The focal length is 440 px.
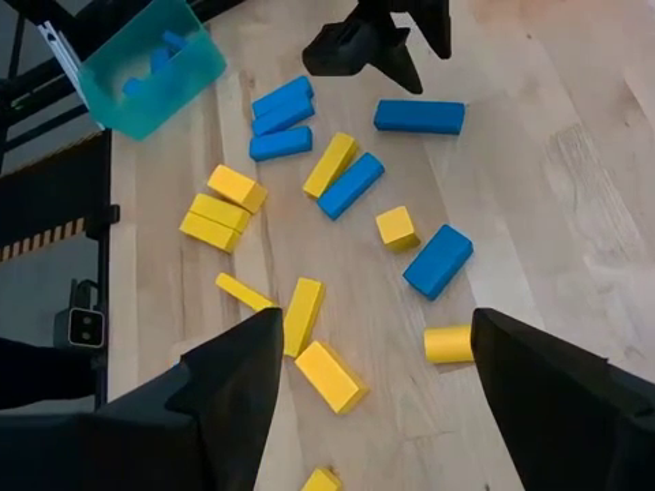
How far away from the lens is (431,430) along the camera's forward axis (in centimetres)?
36.2

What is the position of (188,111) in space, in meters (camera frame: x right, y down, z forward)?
(-0.189, -0.183, 0.607)

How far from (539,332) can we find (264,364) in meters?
0.056

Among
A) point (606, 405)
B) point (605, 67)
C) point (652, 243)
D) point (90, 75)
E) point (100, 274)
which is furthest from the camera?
point (90, 75)

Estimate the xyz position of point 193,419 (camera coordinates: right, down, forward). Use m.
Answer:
(-0.017, 0.022, 0.057)

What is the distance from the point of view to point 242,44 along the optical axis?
60.9cm

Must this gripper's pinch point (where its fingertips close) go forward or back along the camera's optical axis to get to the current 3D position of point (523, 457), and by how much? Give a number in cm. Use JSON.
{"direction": "back", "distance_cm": 2.6}

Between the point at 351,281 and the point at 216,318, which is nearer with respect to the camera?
the point at 351,281

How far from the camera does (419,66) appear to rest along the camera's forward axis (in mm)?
485

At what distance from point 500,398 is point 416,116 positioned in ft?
1.298

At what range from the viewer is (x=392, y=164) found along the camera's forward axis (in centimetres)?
45.7

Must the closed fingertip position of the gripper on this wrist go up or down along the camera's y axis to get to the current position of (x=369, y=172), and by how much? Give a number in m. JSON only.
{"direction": "up", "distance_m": 0.093}

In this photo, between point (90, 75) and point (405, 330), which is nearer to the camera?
point (405, 330)

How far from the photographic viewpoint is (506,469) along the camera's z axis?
1.091 ft

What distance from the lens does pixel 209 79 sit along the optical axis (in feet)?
1.981

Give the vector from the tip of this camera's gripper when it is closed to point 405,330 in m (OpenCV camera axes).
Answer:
(0.057, 0.058, 0.288)

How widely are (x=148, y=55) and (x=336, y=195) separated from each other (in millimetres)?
401

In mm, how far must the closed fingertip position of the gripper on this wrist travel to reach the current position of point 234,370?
48

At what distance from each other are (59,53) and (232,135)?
11.69 inches

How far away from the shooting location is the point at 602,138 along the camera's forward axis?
0.383m

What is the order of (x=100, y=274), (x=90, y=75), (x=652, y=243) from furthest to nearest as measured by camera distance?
(x=90, y=75) > (x=100, y=274) > (x=652, y=243)

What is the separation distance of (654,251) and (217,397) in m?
0.391

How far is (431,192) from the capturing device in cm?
43.0

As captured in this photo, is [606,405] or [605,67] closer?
[606,405]

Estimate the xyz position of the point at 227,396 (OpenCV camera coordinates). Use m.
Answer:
(-0.015, 0.023, 0.066)

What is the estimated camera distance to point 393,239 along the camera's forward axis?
15.75 inches

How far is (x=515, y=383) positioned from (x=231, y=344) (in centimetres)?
5.5
